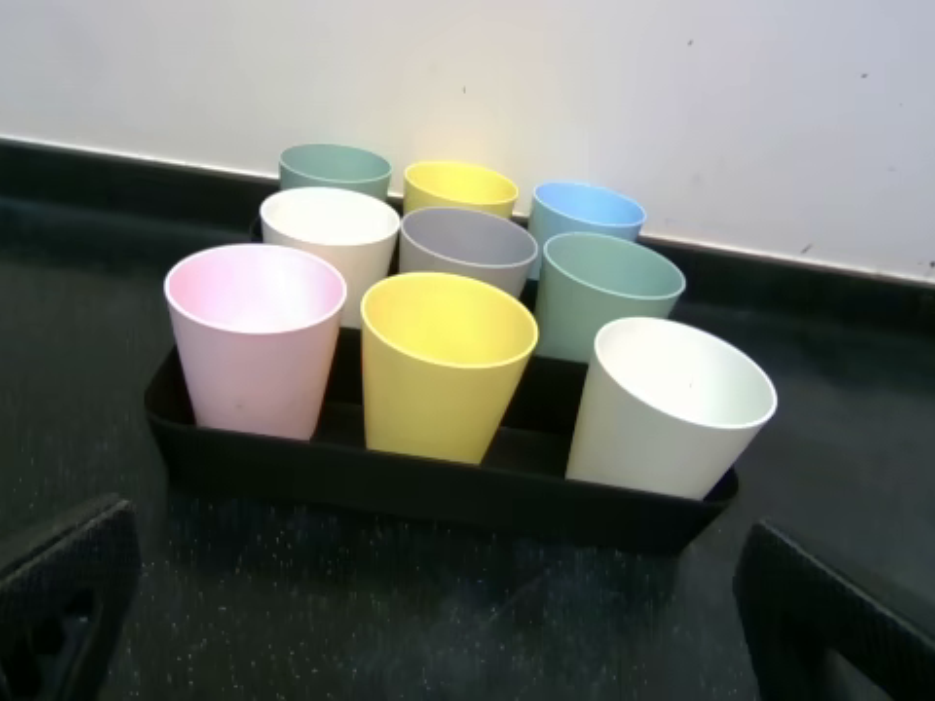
The tray at 439,489 lies, in relation to the pink cup at 258,339, on the right side of it in the image.
The pink cup at 258,339 is the target; the vertical direction the tray at 439,489 needs to travel in the image is up.
